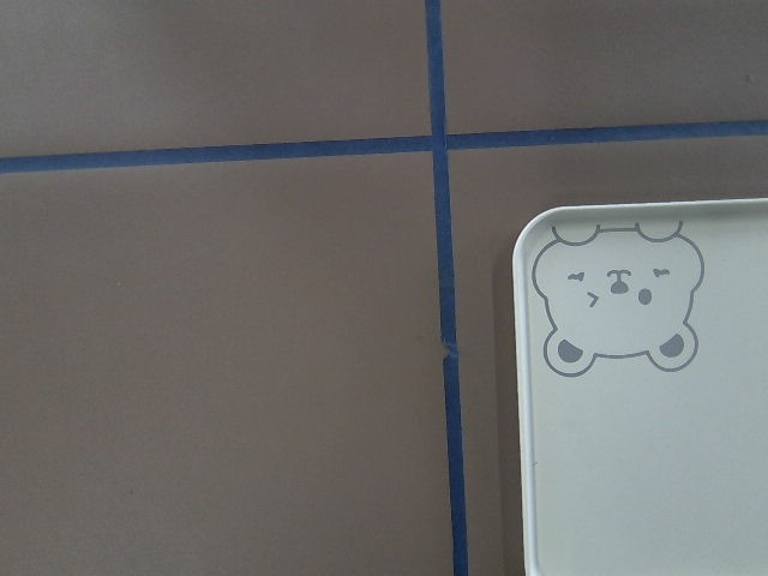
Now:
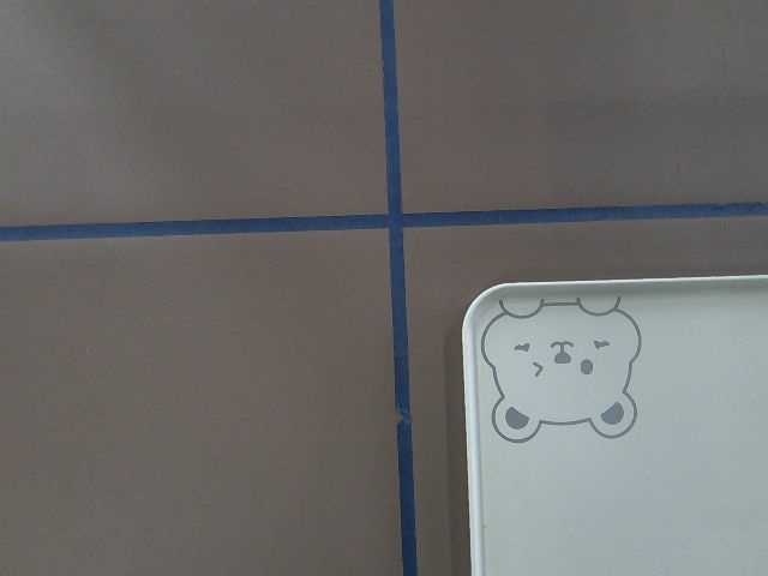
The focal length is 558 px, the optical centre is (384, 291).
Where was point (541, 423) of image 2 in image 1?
[596, 356]
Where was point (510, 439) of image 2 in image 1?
[563, 373]
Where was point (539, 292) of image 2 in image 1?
[595, 217]
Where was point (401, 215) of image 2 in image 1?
[445, 136]
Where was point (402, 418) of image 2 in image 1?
[448, 352]
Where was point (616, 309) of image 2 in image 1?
[677, 234]
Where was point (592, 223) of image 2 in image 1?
[652, 142]
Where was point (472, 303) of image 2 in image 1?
[522, 229]
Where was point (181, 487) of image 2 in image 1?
[221, 424]
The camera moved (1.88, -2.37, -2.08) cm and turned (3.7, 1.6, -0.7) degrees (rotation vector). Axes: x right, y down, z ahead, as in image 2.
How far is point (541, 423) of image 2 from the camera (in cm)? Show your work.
Match in image 1: (596, 356)
Lens distortion: small
Corrected for the turn = (596, 356) rotated by (-3.7, -1.6, 0.7) degrees = (579, 395)
Disparity in x = 579 - 541 = 38 px
Pixels from centre = 579 - 384 = 195 px
Depth = (focal length · move right - pixels from centre · move ahead) / disparity = (558 · 1.88 - 195 · (-2.08)) / 38 = (1049.04 - (-405.6)) / 38 = 1454.64 / 38 = 38.3 cm
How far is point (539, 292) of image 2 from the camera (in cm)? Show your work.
Match in image 1: (595, 217)
Lens distortion: small
Corrected for the turn = (595, 217) rotated by (-3.7, -1.6, 0.7) degrees = (577, 256)
Disparity in x = 577 - 539 = 38 px
Pixels from centre = 577 - 384 = 193 px
Depth = (focal length · move right - pixels from centre · move ahead) / disparity = (558 · 1.88 - 193 · (-2.08)) / 38 = (1049.04 - (-401.44)) / 38 = 1450.48 / 38 = 38.2 cm
